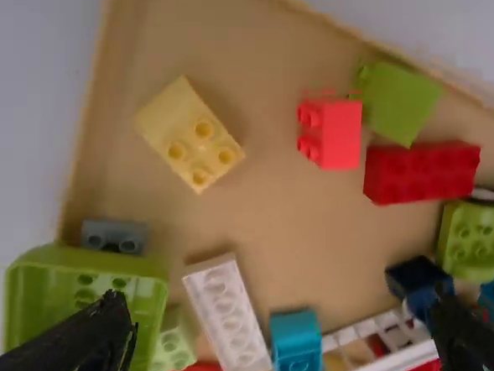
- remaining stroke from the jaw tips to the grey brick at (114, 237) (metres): 0.07
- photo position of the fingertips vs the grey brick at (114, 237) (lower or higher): lower
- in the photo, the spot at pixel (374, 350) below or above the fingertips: below
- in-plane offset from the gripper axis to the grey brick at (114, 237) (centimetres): 8 to the left, then 2 down
